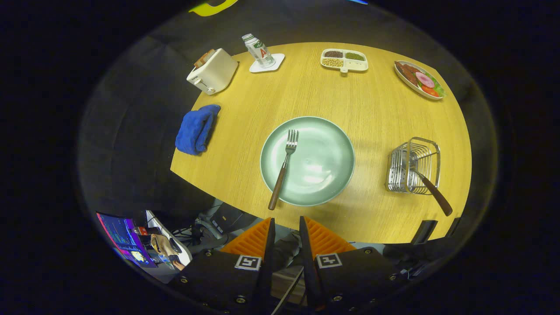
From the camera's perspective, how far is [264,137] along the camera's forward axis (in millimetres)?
371

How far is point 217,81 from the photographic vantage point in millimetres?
433

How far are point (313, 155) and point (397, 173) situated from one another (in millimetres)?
186

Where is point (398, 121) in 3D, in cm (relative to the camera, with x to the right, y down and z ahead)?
(27.9, -11.5, 25.1)

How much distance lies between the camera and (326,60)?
1.112 feet

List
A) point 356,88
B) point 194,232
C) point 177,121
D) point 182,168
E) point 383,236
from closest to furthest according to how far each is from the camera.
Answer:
1. point 383,236
2. point 356,88
3. point 182,168
4. point 177,121
5. point 194,232

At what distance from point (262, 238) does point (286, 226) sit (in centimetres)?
22.7

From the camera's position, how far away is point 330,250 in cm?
7.7

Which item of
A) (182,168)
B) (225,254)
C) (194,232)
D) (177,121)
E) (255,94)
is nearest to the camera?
(225,254)

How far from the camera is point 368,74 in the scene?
0.30m

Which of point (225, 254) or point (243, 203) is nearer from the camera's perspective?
point (225, 254)

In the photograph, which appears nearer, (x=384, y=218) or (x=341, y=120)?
(x=384, y=218)

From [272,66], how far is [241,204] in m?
0.55

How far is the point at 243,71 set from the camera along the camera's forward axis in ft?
1.60

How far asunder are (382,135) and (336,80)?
0.23m

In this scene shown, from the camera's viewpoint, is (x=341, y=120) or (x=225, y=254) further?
(x=341, y=120)

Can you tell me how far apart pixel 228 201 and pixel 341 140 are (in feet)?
1.12

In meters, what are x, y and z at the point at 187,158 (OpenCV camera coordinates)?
(-0.400, -0.022, 0.496)

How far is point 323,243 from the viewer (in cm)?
8.8

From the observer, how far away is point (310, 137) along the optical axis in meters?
0.32

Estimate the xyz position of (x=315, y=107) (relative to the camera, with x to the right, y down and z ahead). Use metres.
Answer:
(0.082, -0.164, 0.339)

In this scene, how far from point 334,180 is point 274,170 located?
136 millimetres

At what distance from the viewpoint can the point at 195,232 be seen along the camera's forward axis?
1.15 meters
